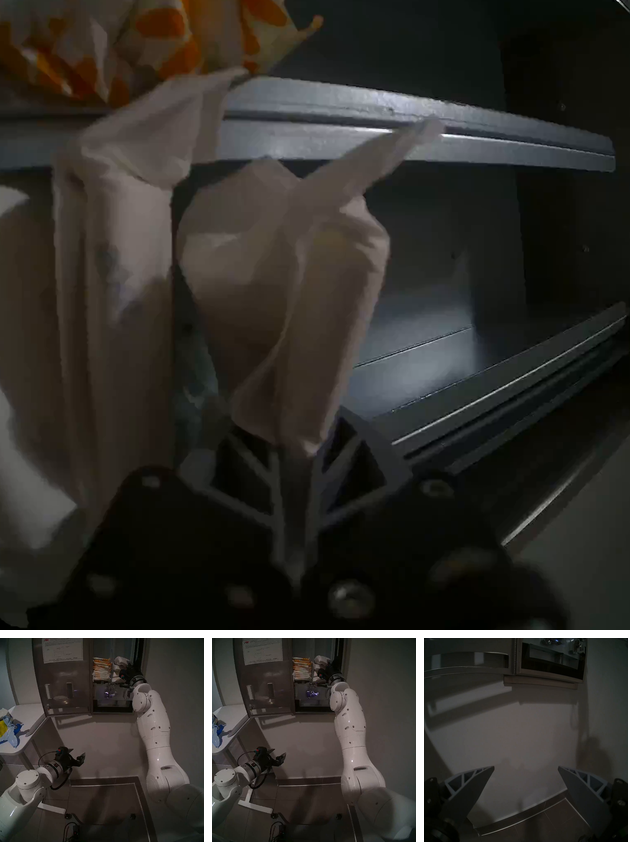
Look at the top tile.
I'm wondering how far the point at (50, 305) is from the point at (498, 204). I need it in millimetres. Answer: ~323 mm
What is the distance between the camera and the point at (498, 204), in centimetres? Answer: It's 31.5 cm away.
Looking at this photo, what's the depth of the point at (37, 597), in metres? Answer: Maybe 0.079 m.
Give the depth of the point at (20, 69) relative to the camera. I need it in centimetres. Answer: 7.0 cm from the camera.
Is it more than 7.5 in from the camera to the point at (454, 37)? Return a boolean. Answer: true
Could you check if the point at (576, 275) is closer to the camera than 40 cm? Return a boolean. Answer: true
